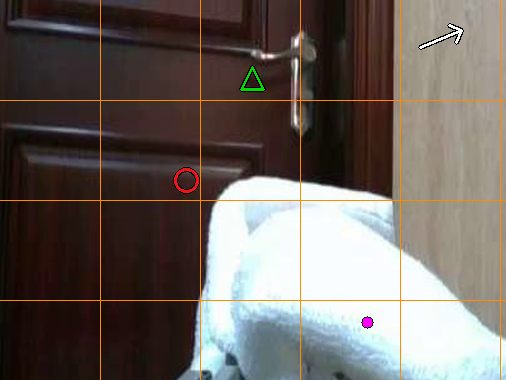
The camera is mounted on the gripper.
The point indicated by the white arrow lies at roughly 0.739 m from the camera.
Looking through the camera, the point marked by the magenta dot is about 0.161 m away.
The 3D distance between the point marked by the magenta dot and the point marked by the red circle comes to 0.598 m.
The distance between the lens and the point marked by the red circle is 0.734 m.
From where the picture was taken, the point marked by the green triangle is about 0.770 m away.
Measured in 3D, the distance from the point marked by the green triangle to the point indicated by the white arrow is 0.370 m.
